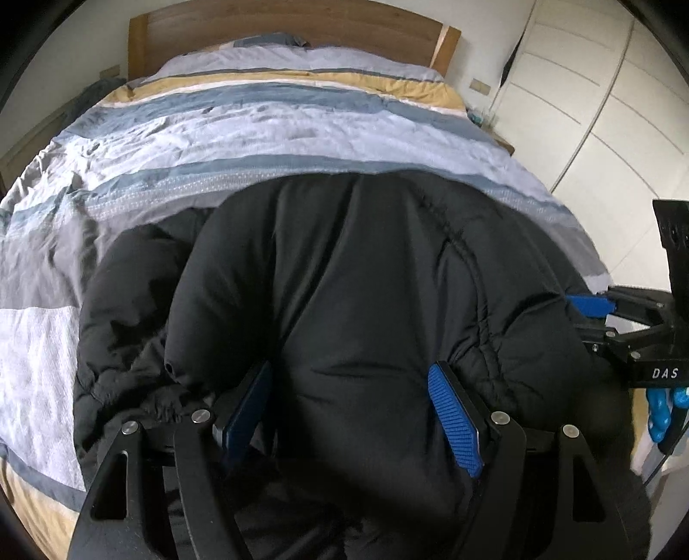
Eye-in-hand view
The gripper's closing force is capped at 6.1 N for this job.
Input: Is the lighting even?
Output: The room is fairly evenly lit, but the corners of the image are dark.
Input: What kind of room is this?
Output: A bedroom
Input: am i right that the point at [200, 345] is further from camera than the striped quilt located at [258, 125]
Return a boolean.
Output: false
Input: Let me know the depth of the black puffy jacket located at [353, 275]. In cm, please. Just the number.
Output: 12.3
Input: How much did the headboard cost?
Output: Can't tell from the photo
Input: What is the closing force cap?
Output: The closing force is capped at 6.1 N.
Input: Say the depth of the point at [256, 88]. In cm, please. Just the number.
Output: 61.9
